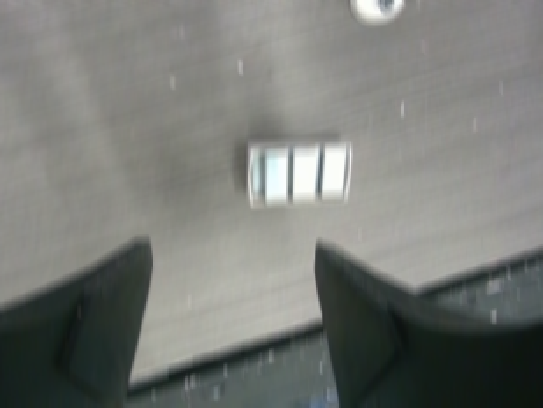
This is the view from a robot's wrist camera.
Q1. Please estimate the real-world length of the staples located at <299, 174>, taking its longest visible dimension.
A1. 5.7 cm

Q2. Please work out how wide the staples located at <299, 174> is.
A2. 3.2 cm

